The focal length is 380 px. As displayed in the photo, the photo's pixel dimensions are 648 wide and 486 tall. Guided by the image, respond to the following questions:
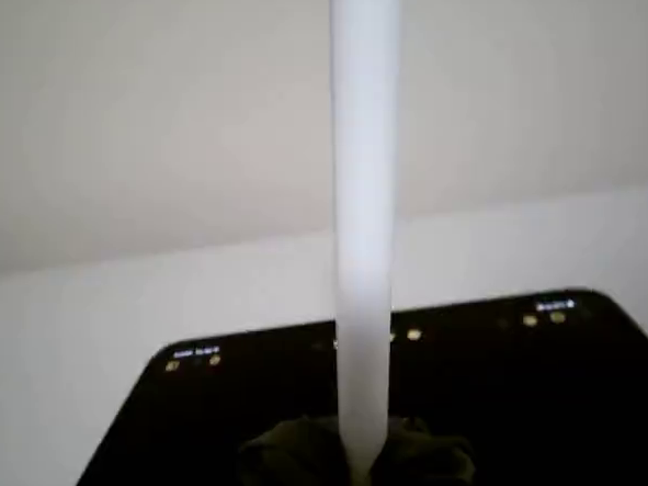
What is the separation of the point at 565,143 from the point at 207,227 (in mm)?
271

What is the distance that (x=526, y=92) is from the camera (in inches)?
10.72

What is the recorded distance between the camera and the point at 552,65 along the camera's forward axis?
10.47 inches

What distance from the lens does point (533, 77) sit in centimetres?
26.9

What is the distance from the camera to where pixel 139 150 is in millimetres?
295

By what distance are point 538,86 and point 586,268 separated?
0.129 meters

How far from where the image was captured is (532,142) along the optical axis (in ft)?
0.928

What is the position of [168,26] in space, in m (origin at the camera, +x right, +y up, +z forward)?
(-0.107, 0.147, 0.268)

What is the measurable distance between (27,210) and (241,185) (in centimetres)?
19.5

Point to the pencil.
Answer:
(364, 206)

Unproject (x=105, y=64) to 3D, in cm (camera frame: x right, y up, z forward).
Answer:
(-15.7, 12.8, 27.5)

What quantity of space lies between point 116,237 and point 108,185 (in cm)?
4.5

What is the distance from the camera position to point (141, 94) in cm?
28.1

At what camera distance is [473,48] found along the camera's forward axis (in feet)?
0.872

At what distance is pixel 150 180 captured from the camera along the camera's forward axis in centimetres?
30.4
